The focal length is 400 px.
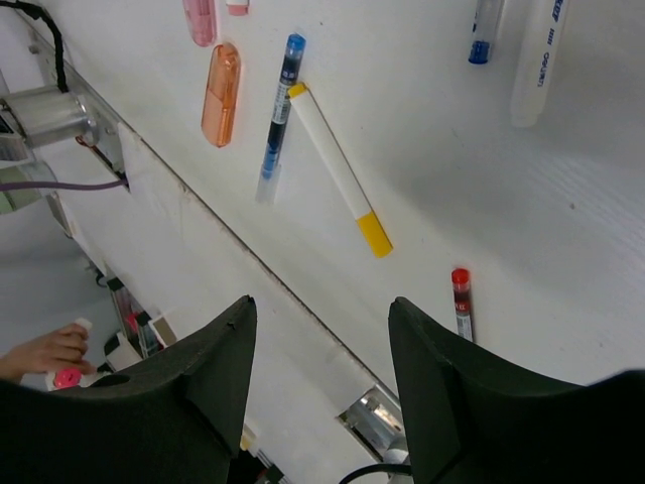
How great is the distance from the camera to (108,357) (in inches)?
42.05

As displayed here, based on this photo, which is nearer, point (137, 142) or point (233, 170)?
point (233, 170)

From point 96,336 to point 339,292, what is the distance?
1671 millimetres

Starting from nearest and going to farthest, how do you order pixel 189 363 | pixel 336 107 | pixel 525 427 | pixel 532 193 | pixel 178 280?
pixel 525 427
pixel 189 363
pixel 532 193
pixel 336 107
pixel 178 280

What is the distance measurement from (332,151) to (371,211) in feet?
0.15

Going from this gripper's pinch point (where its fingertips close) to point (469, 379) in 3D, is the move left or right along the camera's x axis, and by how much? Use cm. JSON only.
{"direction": "right", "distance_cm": 2.9}

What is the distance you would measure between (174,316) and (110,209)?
8.45 inches

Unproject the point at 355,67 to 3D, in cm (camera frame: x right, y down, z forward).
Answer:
(1.4, -9.8, 21.5)

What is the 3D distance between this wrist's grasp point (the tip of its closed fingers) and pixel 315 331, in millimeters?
239

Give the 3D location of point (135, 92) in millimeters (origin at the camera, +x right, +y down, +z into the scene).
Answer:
(-200, -159, 404)

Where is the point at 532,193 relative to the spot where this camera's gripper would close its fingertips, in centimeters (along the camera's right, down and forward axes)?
(9.7, -4.7, 3.5)

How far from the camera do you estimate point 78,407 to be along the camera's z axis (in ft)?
0.14

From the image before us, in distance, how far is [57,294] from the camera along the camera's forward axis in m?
1.31

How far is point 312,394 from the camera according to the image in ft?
1.51

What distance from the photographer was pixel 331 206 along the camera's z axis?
0.28 m

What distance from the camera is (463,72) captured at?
7.03 inches

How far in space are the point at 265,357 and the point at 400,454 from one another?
22.4 centimetres

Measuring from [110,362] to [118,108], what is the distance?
32.87 inches

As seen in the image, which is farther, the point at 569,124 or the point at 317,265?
the point at 317,265

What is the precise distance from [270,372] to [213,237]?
0.20 metres

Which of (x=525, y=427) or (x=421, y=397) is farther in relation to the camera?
(x=421, y=397)

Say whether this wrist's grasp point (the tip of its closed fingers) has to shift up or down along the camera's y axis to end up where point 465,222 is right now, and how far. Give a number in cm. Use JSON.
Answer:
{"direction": "up", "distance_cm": 3.5}

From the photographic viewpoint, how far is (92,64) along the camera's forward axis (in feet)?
1.45

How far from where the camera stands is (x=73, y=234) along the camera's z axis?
98.8 cm

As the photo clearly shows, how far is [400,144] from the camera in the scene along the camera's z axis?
22.0cm

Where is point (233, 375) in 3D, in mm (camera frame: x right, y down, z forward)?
(-27, 35, 109)

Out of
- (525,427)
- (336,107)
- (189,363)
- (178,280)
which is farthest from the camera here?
(178,280)
